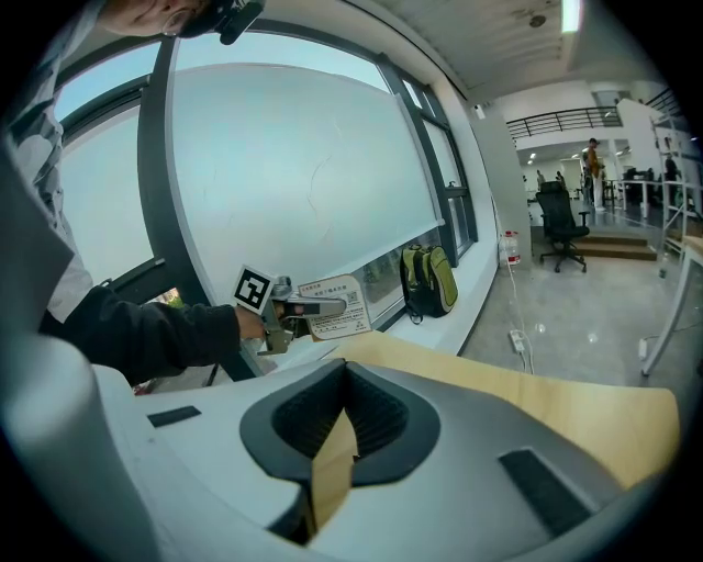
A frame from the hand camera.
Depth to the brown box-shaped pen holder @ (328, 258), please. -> This photo doesn't show any brown box-shaped pen holder.
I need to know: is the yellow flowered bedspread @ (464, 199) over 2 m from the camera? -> No yellow flowered bedspread in view, so I can't say.
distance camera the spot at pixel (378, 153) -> ~0.875 m
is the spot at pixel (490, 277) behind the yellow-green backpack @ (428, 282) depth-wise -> yep
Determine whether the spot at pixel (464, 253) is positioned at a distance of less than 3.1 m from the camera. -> yep
